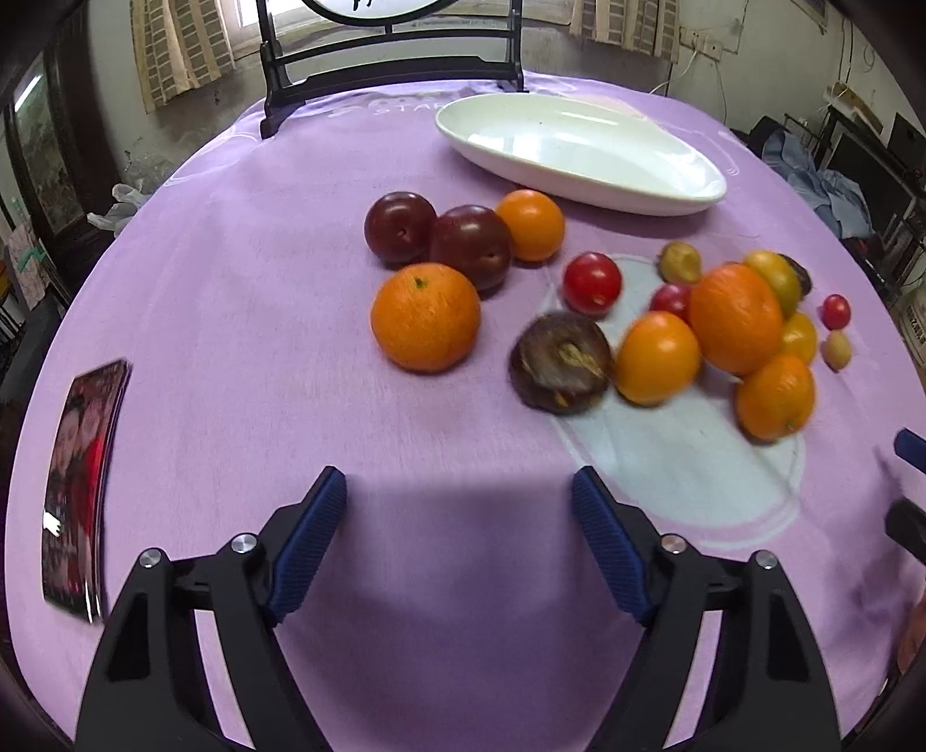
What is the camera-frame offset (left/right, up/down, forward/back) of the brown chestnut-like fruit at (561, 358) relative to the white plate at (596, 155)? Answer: 8.8 centimetres to the left; 19.7 centimetres down; 13.2 centimetres back
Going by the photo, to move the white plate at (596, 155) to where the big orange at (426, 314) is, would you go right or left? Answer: left
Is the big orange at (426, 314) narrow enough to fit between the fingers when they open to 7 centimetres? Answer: yep
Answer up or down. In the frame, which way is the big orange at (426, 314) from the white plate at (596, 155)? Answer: down
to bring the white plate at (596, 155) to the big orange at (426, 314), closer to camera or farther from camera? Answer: closer
